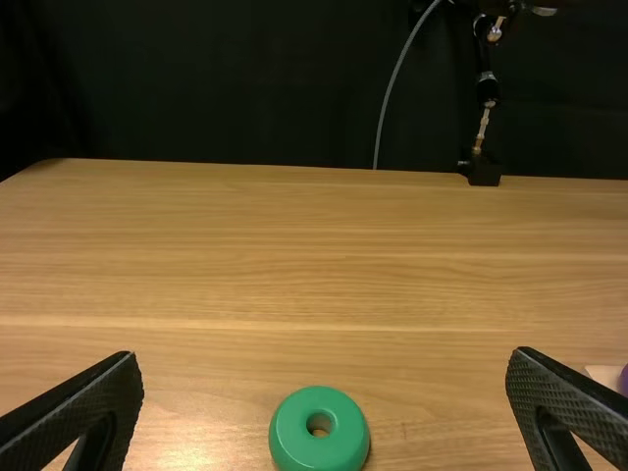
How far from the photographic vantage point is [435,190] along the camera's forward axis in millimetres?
554

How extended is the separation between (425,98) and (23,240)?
0.60 metres

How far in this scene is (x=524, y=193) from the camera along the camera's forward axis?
564mm

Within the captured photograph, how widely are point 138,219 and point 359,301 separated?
275mm

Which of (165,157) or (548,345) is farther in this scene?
(165,157)

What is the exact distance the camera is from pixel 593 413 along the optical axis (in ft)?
0.20

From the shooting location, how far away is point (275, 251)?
1.314ft

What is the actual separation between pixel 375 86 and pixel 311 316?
1.520ft

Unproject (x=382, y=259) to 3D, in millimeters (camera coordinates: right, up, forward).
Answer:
(67, -27, 398)

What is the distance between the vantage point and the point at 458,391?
0.866ft

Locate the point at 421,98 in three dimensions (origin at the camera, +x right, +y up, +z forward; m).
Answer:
(0.177, 0.230, 0.651)

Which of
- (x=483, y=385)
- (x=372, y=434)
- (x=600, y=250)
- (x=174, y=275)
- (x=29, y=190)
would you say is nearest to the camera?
(x=372, y=434)

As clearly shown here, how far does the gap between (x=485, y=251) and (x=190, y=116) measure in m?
0.52

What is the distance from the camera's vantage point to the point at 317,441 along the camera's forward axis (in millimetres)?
207

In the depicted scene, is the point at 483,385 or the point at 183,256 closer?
the point at 483,385

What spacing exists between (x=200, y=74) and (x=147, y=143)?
6.25 inches

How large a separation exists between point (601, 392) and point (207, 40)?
2.186 feet

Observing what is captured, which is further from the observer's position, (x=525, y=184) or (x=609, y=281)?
(x=525, y=184)

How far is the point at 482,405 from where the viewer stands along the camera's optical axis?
255 mm

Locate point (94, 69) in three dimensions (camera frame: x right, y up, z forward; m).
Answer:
(-0.359, 0.265, 0.613)

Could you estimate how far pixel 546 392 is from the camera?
0.221ft

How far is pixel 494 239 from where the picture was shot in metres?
0.44

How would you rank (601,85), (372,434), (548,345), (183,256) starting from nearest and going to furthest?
1. (372,434)
2. (548,345)
3. (183,256)
4. (601,85)
